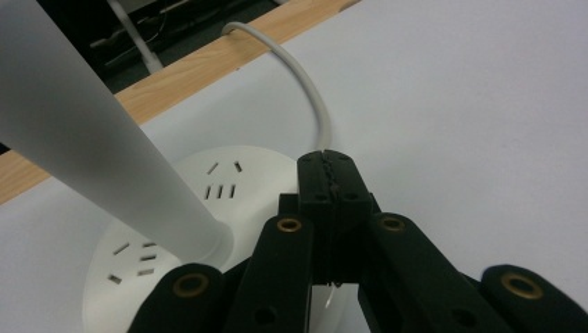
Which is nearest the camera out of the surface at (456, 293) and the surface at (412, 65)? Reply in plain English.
Between the surface at (456, 293) and the surface at (412, 65), the lens is nearest to the surface at (456, 293).
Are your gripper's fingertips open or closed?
The fingertips are closed together.
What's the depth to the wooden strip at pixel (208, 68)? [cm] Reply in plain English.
From the lens, the wooden strip at pixel (208, 68) is about 29.7 cm away.
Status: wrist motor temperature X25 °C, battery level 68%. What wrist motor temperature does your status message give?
X25 °C
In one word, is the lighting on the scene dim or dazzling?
Dim
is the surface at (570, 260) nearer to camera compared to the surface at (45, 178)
Yes
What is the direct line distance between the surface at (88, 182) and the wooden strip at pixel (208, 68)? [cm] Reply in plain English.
The surface at (88, 182) and the wooden strip at pixel (208, 68) are 24.7 cm apart.
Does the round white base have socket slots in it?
Yes, the round white base has socket slots in it.
